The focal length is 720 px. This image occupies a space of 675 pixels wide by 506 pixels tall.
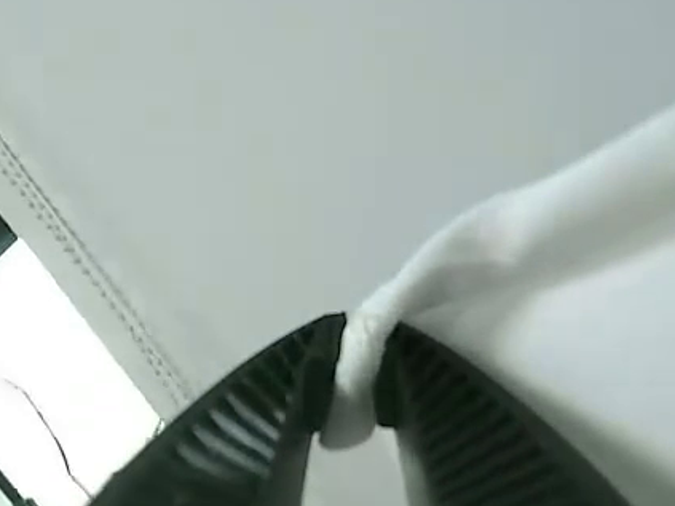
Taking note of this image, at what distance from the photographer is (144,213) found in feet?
1.953

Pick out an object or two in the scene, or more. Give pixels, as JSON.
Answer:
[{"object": "white shirt", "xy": [656, 305]}]

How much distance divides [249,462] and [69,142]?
55.9 centimetres

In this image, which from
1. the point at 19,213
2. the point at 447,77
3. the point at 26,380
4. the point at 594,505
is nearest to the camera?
the point at 594,505

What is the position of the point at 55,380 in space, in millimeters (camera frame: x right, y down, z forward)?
(-436, 196, 1179)

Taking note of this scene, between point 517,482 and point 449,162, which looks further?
point 449,162

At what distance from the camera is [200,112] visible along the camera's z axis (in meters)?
0.563

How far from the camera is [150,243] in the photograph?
0.599 m

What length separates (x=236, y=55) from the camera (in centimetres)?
54.5

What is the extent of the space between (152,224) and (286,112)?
0.482ft

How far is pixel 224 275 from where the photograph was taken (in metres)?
0.586

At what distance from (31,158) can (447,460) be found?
1.944 ft

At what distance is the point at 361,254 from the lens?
1.800ft

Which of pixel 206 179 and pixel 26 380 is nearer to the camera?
pixel 206 179

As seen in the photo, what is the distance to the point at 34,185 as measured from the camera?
0.618m

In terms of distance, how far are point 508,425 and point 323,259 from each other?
460 mm

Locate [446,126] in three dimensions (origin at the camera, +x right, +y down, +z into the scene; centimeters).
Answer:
(7.8, -9.0, 50.8)

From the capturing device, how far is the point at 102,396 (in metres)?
1.141
